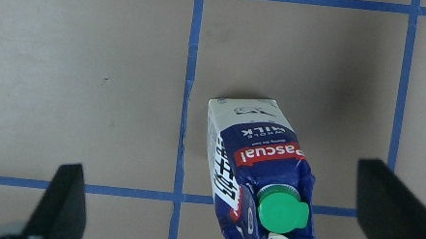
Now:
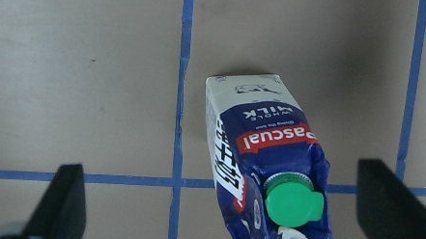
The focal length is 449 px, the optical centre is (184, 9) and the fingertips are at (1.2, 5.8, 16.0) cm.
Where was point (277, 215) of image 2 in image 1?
[267, 221]
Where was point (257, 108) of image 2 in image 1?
[254, 127]
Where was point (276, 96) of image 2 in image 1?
[271, 118]
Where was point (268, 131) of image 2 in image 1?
[262, 147]
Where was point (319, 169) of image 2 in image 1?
[305, 182]
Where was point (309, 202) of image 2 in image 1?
[296, 211]
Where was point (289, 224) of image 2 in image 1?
[278, 230]
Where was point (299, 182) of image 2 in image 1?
[288, 193]
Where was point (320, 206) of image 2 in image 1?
[305, 215]
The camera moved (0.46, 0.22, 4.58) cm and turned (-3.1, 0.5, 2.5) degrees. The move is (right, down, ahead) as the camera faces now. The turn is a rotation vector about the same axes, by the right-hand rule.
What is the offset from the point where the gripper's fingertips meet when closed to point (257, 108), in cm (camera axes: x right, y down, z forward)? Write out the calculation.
Match in image 1: (254, 127)
Lens distortion: small, but there's too little parallax to triangulate reliably
Depth ≈ 34.3 cm
Right of the camera = (x - centre x) × depth / focal length = (257 - 184) × 34.3 / 449 = 5.6 cm
Down from the camera = (y - centre y) × depth / focal length = (108 - 9) × 34.3 / 449 = 7.6 cm
Offset = (right, down, depth) - fingertips = (5.6, 7.6, 34.3) - (1.2, 5.8, 16.0) = (4.4, 1.8, 18.3) cm
If I closed now, would that point be between the fingertips? no
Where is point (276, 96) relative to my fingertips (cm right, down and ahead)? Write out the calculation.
Match in image 1: (271, 118)
Lens distortion: small
Without the rotation = (271, 118) rotated by (3.1, -0.5, -2.5) degrees = (270, 89)
Parallax in y = 89 - 96 = -7 px, too small to triangulate
Depth ≈ 36.9 cm
Right of the camera = (x - centre x) × depth / focal length = (276 - 184) × 36.9 / 449 = 7.6 cm
Down from the camera = (y - centre y) × depth / focal length = (96 - 9) × 36.9 / 449 = 7.1 cm
Offset = (right, down, depth) - fingertips = (7.6, 7.1, 36.9) - (1.2, 5.8, 16.0) = (6.4, 1.3, 20.9) cm
If I closed now, would that point be between the fingertips? no
